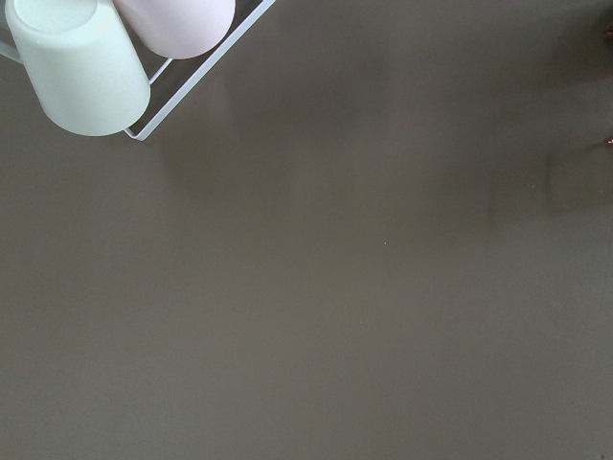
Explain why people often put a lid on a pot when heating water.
A lid traps heat and steam, so the water boils faster.
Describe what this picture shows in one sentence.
Two pale cups, one whitish-green and one pinkish, sit upside down on a white wire rack at the upper left of a mostly bare, dark grey-brown surface.
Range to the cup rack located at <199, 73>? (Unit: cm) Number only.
40.0
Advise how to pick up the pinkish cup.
Grip its sides gently and lift upwards
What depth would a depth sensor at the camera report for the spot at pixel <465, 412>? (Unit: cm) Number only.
38.6
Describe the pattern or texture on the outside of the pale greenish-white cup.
Plain and smooth, with no pattern
